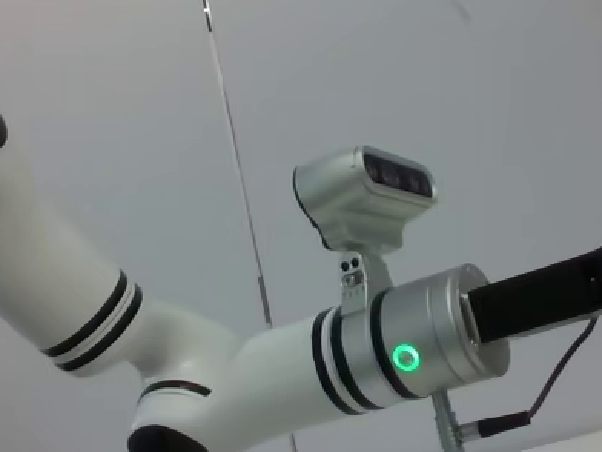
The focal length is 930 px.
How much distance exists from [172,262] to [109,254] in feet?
0.182

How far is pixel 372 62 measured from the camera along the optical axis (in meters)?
0.869

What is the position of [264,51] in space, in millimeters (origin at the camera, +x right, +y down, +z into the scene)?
(-33, -160, 858)

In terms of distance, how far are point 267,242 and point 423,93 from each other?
203 millimetres

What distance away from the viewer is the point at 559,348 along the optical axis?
883 mm

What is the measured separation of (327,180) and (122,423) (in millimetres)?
434

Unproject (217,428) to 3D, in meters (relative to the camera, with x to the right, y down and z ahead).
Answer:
(-0.047, 0.113, 0.523)

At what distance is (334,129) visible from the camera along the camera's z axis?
0.864 metres

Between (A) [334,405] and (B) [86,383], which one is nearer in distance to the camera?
(A) [334,405]

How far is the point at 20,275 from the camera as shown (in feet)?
1.606

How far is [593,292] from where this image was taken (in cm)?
45.3

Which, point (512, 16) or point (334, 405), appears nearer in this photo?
point (334, 405)

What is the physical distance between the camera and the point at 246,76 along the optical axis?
0.856 m

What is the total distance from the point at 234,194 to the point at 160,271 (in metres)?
0.096

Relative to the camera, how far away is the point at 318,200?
0.509m

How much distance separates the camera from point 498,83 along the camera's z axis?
2.890 ft

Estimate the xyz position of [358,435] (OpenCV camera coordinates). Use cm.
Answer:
(5.4, 19.6, 86.4)

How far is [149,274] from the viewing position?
844 millimetres

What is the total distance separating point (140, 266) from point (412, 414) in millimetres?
287

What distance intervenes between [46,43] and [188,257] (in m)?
0.224

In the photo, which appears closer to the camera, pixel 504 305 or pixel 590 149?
pixel 504 305
